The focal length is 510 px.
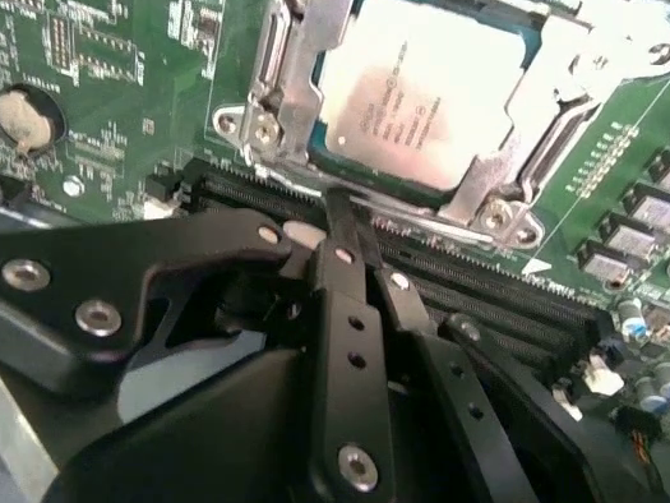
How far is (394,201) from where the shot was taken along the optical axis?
0.499 feet

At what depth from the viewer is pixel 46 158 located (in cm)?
17.4

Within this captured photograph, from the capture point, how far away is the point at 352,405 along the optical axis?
73 mm

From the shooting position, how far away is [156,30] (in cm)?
13.7

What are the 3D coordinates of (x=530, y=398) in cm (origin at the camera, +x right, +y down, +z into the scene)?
(3.9, 3.0, 10.5)

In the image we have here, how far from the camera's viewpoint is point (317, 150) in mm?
144

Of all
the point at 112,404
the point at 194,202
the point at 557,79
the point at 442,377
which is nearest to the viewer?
the point at 112,404

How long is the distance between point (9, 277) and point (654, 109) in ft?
0.46

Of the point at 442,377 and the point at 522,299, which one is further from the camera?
the point at 522,299

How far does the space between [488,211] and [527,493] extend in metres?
0.08

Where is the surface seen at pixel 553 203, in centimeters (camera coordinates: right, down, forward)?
(6.2, -1.4, 14.6)

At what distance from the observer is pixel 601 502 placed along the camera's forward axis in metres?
0.08

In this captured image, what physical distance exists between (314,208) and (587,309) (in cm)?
9.2

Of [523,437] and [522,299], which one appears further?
[522,299]

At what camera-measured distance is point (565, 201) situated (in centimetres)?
14.5

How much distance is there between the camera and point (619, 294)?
0.16m

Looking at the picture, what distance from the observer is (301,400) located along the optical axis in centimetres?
7.6

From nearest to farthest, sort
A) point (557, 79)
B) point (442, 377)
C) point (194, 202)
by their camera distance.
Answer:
point (442, 377), point (557, 79), point (194, 202)

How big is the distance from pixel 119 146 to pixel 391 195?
9.2cm

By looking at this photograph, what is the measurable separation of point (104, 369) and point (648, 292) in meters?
0.16

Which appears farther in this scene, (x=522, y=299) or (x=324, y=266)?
(x=522, y=299)

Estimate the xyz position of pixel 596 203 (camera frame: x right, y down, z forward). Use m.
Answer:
(0.072, -0.013, 0.143)

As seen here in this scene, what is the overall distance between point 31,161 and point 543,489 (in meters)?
0.19
